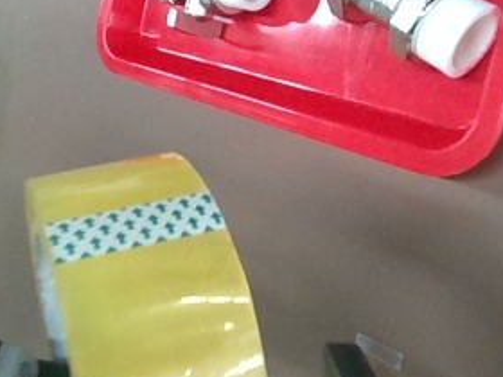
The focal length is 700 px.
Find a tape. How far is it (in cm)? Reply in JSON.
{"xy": [150, 313], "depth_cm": 20.9}
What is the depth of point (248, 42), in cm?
48.5
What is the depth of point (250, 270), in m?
0.48
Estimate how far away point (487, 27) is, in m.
0.34
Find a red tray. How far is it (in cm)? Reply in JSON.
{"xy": [300, 70], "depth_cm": 45.1}
